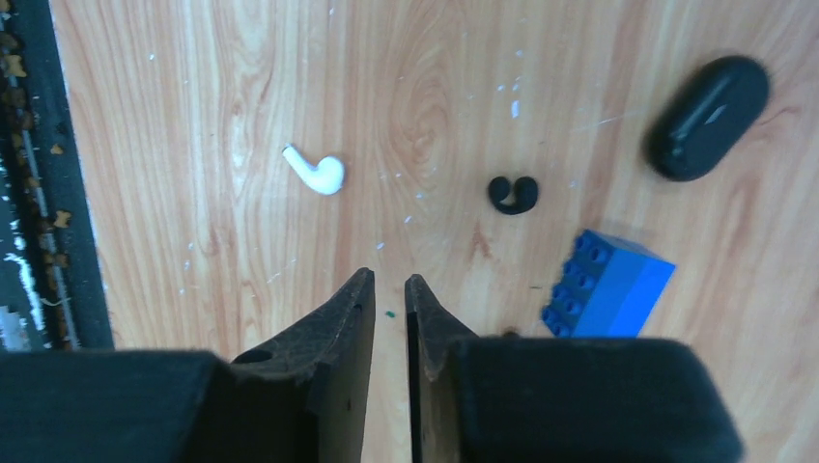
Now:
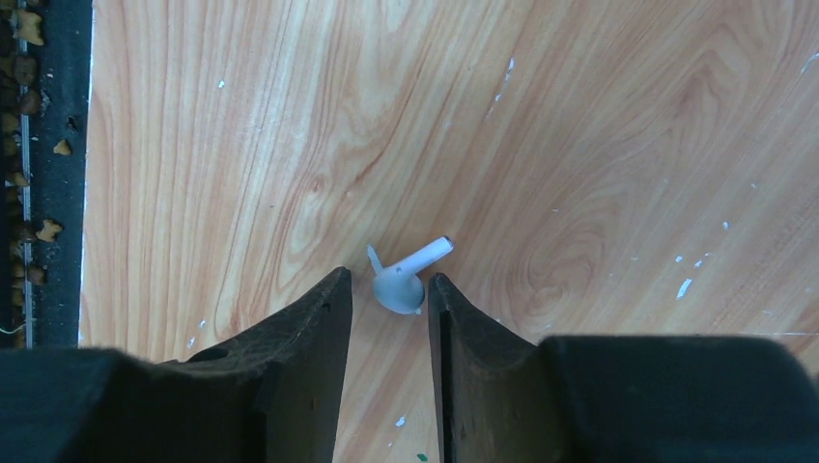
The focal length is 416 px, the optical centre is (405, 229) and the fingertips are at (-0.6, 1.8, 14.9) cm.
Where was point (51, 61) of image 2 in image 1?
[34, 86]
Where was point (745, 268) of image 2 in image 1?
[547, 82]
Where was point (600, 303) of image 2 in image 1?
[463, 138]
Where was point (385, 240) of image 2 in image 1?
[296, 135]
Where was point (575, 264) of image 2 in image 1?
[432, 114]
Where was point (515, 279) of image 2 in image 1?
[395, 138]
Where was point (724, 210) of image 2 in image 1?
[513, 44]
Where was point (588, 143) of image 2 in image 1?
[402, 24]
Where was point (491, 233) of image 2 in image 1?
[365, 109]
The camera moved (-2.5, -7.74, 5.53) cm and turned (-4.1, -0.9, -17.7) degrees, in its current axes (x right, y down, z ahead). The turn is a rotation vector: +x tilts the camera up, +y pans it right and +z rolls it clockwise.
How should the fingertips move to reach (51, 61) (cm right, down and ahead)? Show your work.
Match in image 1: (34, 86)
Lens distortion: small
Without the rotation = (34, 86) rotated by (4.1, 0.9, 17.7) degrees = (99, -55)
Disparity in y = -55 − 61 = -116 px
Pixels from centre = -55 − 229 = -284 px
Depth = (focal length × move down − pixels from centre × move ahead) ÷ disparity = (416 × (-7.74) − (-284) × 5.53) ÷ (-116) = (-3219.84 − (-1570.52)) ÷ (-116) = -1649.32 ÷ (-116) = 14.2 cm
Right of the camera = (x − centre x) × depth ÷ focal length = (51 − 405) × 14.2 ÷ 416 = -12.1 cm
Down from the camera = (y − centre y) × depth ÷ focal length = (61 − 229) × 14.2 ÷ 416 = -5.7 cm
From the fingertips = (right, down, depth) − fingertips = (-12.1, -5.7, 14.2) − (-0.6, 1.8, 14.9) = (-11.5, -7.5, -0.7) cm
Between the fingers? no
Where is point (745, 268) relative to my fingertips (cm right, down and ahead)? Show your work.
Match in image 1: (547, 82)
Lens distortion: small
Without the rotation = (547, 82) rotated by (4.1, 0.9, 17.7) degrees = (602, 100)
Disparity in y = 100 − 268 = -168 px
Pixels from centre = 100 − 229 = -129 px
Depth = (focal length × move down − pixels from centre × move ahead) ÷ disparity = (416 × (-7.74) − (-129) × 5.53) ÷ (-168) = (-3219.84 − (-713.37)) ÷ (-168) = -2506.47 ÷ (-168) = 14.9 cm
Right of the camera = (x − centre x) × depth ÷ focal length = (745 − 405) × 14.9 ÷ 416 = 12.2 cm
Down from the camera = (y − centre y) × depth ÷ focal length = (268 − 229) × 14.9 ÷ 416 = 1.4 cm
From the fingertips = (right, down, depth) − fingertips = (12.2, 1.4, 14.9) − (-0.6, 1.8, 14.9) = (12.8, -0.4, 0.0) cm
Between the fingers? no
